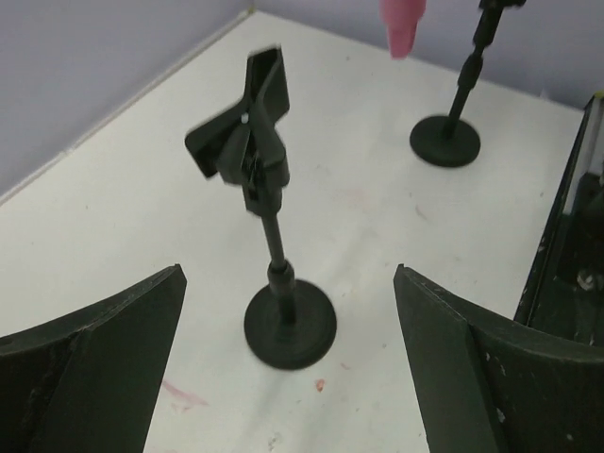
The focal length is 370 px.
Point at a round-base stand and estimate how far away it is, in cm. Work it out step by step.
Pixel: (296, 344)
Edge pixels: (245, 334), (335, 317)
Span in pixels = √((335 − 245)² + (334 − 317)²) = 92 px
Actual span ≈ 10.7 cm
Distance = focal length × actual span / span in pixels = 370 × 10.7 / 92 = 43.0 cm
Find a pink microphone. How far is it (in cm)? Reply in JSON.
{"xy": [401, 14], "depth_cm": 25.4}
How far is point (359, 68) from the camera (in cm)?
71.6
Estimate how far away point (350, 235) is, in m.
0.509
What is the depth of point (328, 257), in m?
0.492
